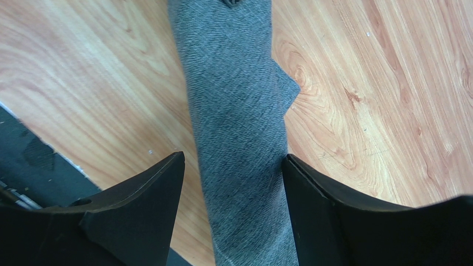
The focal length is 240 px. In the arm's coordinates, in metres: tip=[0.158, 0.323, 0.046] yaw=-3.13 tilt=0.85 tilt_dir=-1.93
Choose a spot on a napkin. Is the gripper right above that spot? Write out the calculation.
Napkin: pixel (238, 127)
Where the gripper would land: (232, 159)
Offset right in the picture ≈ -0.001 m
Offset up in the picture ≈ 0.021 m
Picture right, in the arm's axes = (cos(yaw), sin(yaw)) = (cos(-3.13), sin(-3.13)) = (-1.000, -0.012)
Picture up, in the arm's axes = (-sin(yaw), cos(yaw)) = (0.012, -1.000)
Move = offset right × picture right + offset up × picture up = -0.001 × (-1.000, -0.012) + 0.021 × (0.012, -1.000) = (0.001, -0.021) m
Goal = tip + move = (0.158, 0.323) + (0.001, -0.021) = (0.159, 0.302) m
Length of the move = √(0.001² + (-0.021)²) = 0.021 m
Lined up (within 0.02 m)? 0.021 ≥ 0.02, so no
